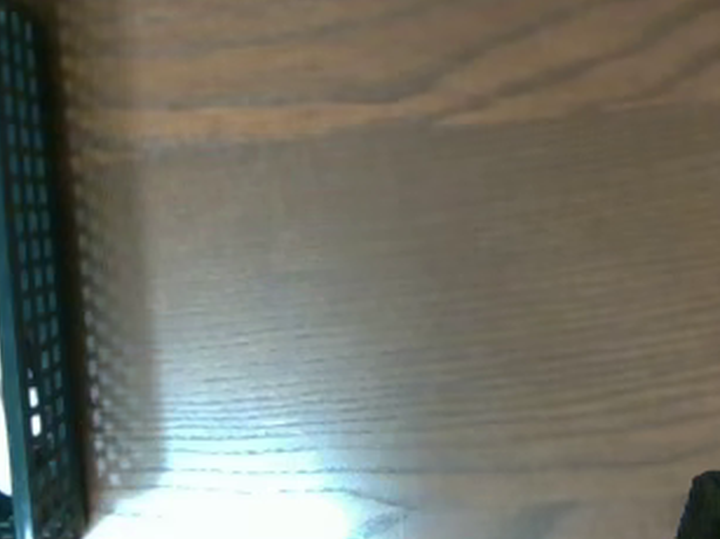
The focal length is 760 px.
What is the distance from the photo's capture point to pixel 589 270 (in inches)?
14.00

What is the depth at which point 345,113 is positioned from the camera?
13.84 inches

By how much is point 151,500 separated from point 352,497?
0.323ft

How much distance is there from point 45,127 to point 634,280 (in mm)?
280

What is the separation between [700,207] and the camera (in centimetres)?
35.2

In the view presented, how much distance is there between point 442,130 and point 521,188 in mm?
45

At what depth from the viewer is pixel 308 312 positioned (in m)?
0.360

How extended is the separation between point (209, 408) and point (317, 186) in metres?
0.119

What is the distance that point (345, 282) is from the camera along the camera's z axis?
0.359m

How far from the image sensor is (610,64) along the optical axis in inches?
13.66

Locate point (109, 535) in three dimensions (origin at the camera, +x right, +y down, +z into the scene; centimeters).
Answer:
(-12.4, 13.1, 37.3)

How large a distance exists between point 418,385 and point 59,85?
22.2 centimetres

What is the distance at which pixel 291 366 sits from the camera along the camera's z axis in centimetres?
36.3

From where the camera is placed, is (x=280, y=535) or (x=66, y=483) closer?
(x=66, y=483)

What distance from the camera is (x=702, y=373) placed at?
14.12 inches

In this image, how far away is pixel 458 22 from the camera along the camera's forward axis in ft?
1.137

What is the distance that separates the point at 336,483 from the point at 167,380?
95mm

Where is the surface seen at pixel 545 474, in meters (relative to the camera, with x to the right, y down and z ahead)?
(0.086, 0.096, 0.365)

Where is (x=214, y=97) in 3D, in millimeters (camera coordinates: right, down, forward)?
(-69, -81, 352)

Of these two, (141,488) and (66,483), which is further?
(141,488)
